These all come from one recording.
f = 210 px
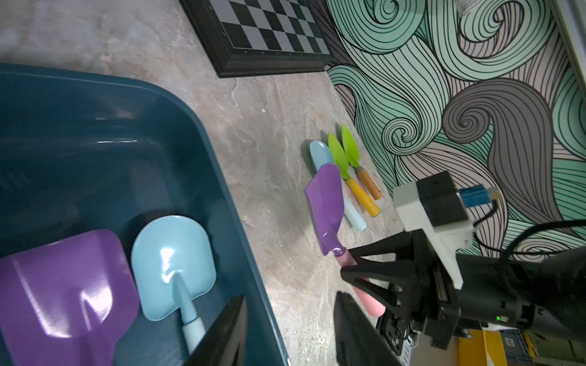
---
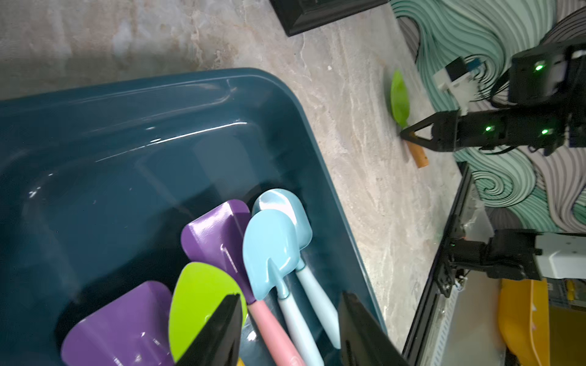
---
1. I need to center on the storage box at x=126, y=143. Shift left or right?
left
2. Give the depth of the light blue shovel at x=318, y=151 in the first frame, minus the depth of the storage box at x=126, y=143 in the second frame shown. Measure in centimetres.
23.4 centimeters
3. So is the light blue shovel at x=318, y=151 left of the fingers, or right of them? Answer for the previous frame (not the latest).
right
